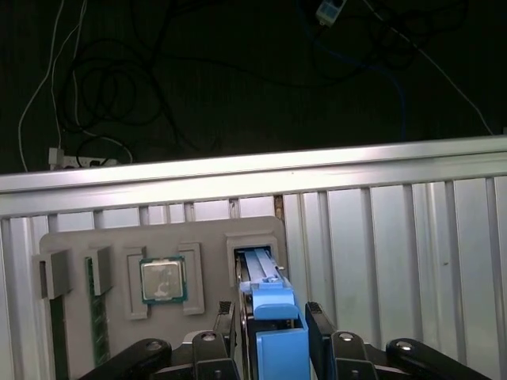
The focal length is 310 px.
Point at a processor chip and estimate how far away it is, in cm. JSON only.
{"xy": [162, 275], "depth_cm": 25.5}
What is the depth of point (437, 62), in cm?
113.4
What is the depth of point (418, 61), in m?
1.13
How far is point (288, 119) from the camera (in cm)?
111.5
